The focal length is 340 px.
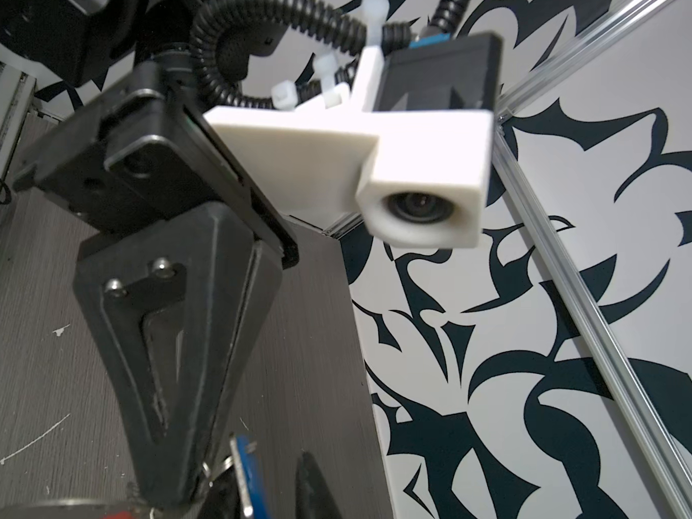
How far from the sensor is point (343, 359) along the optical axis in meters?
0.762

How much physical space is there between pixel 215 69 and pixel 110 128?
52 millimetres

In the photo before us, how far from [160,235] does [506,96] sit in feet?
2.624

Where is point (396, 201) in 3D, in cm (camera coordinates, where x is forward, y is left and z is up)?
(10.3, -1.3, 1.5)

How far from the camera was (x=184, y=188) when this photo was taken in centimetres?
9.3

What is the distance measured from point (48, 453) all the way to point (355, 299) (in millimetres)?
695

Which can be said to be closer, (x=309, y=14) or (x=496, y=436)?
(x=309, y=14)

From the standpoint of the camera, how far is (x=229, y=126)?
0.107 m

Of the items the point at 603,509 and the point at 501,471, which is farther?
the point at 501,471

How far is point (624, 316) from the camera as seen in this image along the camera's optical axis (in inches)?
22.92

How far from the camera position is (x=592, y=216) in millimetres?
639

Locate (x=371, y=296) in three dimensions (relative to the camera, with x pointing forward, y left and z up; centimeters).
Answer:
(87.4, -5.4, -8.9)

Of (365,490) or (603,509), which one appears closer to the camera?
(603,509)

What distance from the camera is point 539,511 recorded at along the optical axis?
0.580 m

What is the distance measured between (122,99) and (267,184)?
0.057 m

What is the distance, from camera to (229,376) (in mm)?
100

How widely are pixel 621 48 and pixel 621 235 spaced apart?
0.296m

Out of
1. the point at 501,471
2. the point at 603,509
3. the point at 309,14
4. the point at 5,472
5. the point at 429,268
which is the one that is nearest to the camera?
the point at 309,14

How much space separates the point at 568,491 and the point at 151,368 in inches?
26.18

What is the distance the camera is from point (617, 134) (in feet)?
2.130

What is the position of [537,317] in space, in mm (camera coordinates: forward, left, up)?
(649, -309, -94)

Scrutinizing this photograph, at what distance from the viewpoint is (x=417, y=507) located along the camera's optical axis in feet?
2.228

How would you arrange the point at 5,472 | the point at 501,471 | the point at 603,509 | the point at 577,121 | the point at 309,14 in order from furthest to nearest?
1. the point at 577,121
2. the point at 501,471
3. the point at 603,509
4. the point at 5,472
5. the point at 309,14
